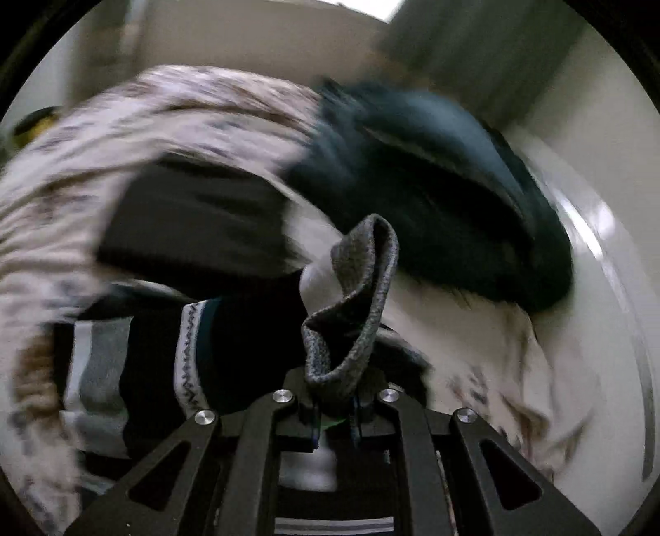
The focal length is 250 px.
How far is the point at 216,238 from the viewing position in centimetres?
25.3

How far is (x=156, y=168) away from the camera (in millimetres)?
273

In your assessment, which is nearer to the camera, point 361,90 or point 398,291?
point 398,291

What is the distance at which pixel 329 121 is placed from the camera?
0.491 metres

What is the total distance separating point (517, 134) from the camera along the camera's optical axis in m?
0.852

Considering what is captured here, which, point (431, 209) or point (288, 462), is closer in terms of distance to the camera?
point (288, 462)

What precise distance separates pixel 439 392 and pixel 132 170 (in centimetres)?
54.0

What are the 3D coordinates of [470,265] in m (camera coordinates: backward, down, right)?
(-0.321, -0.018, 0.195)

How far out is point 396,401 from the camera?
0.072 metres

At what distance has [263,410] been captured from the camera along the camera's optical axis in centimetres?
6.9

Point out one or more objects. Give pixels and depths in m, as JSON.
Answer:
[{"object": "flat black garment", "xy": [198, 223], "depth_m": 0.254}, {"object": "grey-and-white sock", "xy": [351, 313], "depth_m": 0.102}]

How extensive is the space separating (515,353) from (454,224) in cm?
31.3

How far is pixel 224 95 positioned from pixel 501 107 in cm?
122.2

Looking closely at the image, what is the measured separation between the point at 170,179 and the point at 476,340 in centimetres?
53.2

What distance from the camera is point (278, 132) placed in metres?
0.456

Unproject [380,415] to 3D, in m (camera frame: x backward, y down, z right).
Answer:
(-0.071, 0.044, 0.015)

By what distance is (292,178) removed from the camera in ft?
1.285

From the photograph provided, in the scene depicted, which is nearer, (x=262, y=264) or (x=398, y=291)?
(x=262, y=264)
